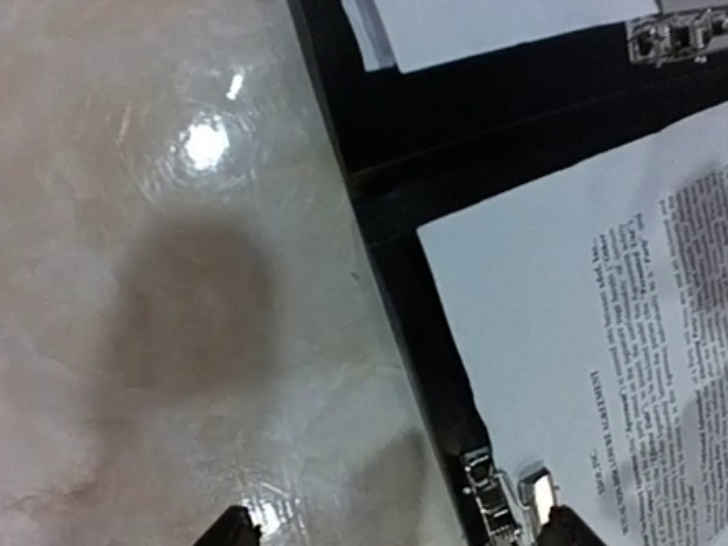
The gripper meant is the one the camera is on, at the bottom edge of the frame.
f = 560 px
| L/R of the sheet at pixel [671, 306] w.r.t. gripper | right |
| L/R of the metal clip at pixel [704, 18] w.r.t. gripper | right |
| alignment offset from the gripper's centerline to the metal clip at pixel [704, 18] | right: 13.1 centimetres; up: 9.2 centimetres |
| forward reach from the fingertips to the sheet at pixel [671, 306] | 10.7 centimetres |
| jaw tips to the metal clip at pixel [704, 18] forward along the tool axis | 16.4 centimetres |
